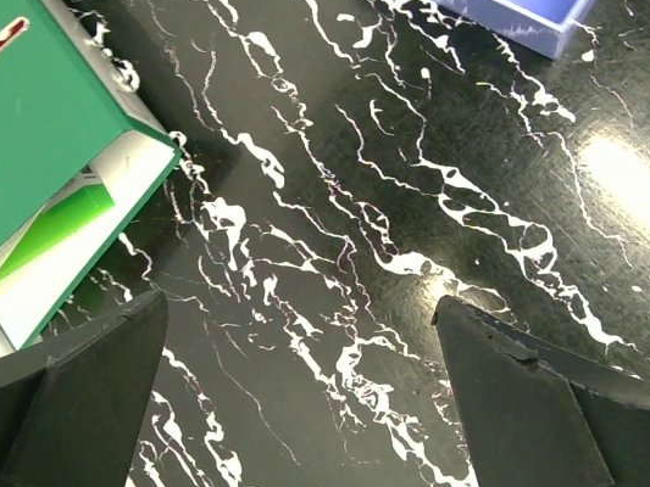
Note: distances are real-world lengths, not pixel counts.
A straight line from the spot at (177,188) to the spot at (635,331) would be 33 cm long.
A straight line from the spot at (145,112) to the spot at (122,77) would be 6 cm long.
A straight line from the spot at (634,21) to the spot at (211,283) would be 32 cm long.
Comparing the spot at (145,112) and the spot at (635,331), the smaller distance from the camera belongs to the spot at (635,331).
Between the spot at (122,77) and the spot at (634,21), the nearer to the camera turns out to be the spot at (634,21).
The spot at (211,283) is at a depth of 37 cm.
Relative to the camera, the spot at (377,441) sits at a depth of 33 cm.
